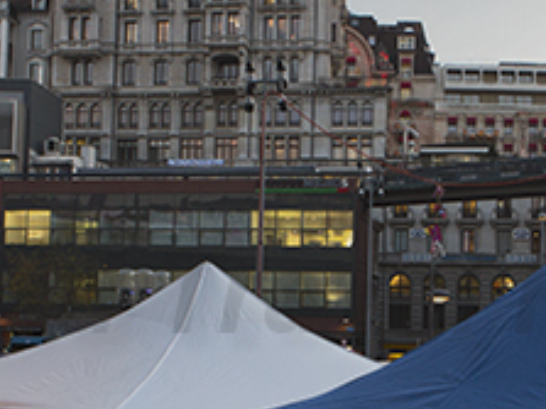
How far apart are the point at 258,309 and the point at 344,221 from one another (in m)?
53.1

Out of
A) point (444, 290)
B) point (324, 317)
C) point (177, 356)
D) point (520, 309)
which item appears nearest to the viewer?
point (520, 309)

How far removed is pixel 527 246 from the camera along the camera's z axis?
76.1 metres

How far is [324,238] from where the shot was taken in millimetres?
63057

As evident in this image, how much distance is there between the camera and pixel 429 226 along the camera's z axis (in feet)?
229

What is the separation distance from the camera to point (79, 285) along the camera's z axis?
63.1 metres

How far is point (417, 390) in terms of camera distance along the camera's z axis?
5.73m

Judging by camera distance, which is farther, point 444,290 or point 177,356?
point 444,290

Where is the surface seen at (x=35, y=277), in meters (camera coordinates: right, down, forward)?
(-15.57, 5.01, 63.59)

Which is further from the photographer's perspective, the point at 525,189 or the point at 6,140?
the point at 6,140

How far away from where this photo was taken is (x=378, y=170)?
63.0m

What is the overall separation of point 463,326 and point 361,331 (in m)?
56.8

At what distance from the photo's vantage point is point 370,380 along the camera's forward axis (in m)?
6.32

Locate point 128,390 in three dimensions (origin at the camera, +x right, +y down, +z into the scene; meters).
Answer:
(-1.17, 1.52, 7.62)

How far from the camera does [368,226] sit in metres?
60.8

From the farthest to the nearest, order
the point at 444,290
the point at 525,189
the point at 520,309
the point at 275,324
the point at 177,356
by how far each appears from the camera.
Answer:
the point at 444,290 → the point at 525,189 → the point at 275,324 → the point at 177,356 → the point at 520,309

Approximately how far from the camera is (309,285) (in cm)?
6280

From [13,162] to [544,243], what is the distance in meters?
43.4

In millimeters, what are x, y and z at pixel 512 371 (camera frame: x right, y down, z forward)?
(1452, 1006, 5431)

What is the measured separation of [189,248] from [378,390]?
5817 centimetres

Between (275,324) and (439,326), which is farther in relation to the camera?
(439,326)

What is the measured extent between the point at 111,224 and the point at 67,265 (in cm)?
403

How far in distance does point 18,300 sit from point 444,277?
33031 mm
